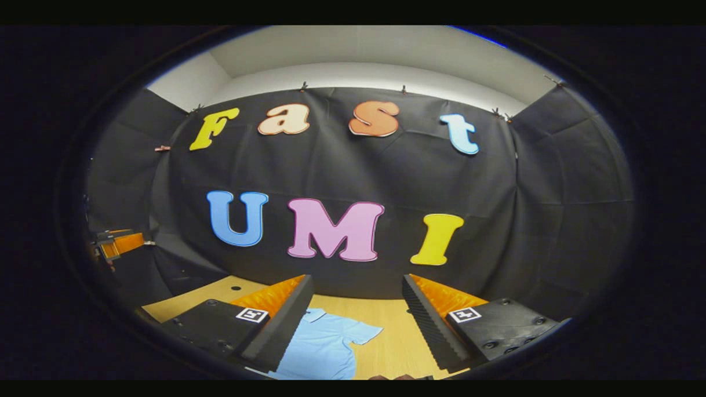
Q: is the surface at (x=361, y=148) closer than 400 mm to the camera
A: No.
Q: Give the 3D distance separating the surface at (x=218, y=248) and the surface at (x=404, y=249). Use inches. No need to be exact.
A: Somewhere around 35 in.
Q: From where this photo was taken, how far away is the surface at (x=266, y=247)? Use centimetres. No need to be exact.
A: Looks like 71 cm.
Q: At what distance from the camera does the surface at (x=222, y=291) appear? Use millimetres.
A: The depth is 641 mm.
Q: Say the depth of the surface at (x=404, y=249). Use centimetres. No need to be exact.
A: About 70 cm from the camera.
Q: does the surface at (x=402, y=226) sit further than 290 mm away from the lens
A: Yes.
